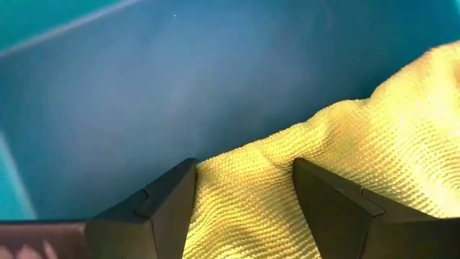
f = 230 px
What's the lateral misalignment of the cloth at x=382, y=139 relative to the jaws? Use mm.
54 mm right

Given the wrist camera frame, should the end effector be moved up or down to point directly at the cloth?
up

How far back from the lens is the cloth? Use mm.
97 mm

